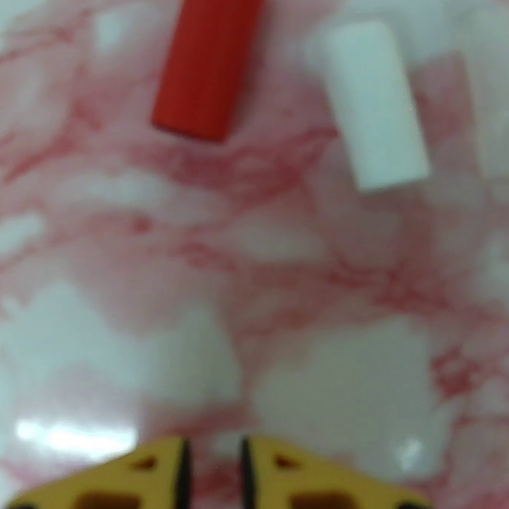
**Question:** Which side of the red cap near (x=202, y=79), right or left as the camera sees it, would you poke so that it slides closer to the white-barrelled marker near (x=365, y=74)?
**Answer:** left

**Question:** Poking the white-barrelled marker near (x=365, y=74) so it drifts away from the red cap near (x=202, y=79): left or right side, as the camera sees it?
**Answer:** left

